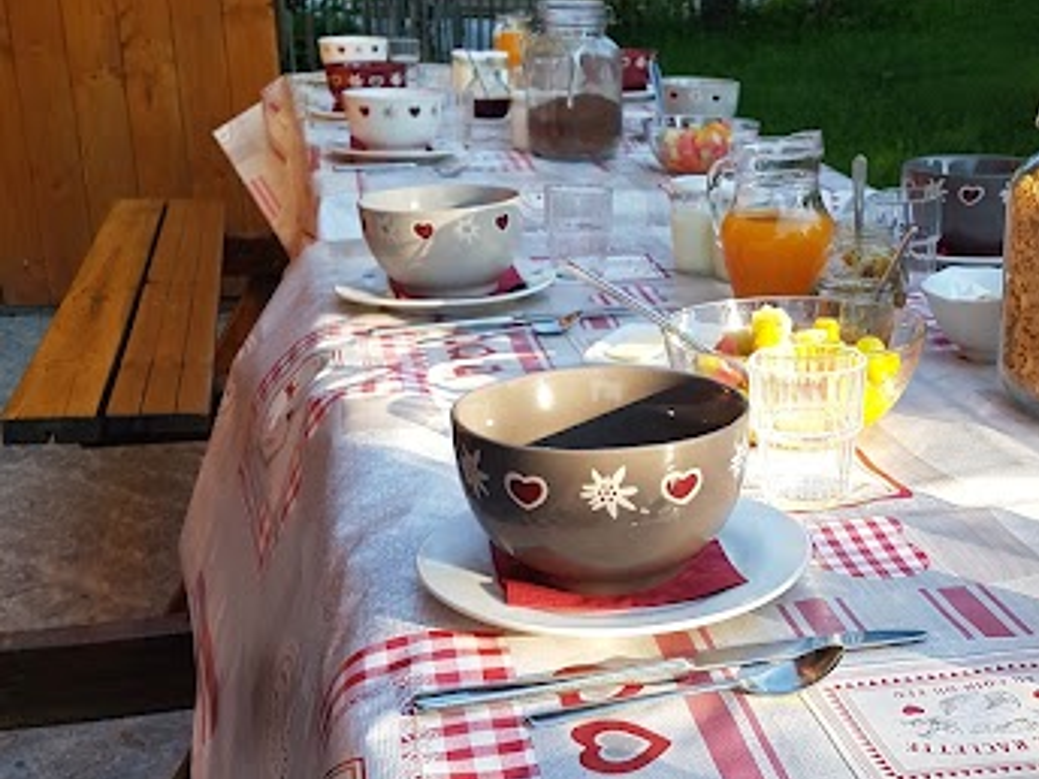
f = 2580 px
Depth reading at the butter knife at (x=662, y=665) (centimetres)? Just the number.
113.3
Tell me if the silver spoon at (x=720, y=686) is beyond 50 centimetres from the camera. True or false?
True.
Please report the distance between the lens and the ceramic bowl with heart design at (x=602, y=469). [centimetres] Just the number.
113.9
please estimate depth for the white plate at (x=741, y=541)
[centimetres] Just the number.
124.9
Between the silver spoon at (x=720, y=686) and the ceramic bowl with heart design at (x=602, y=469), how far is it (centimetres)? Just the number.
11.0
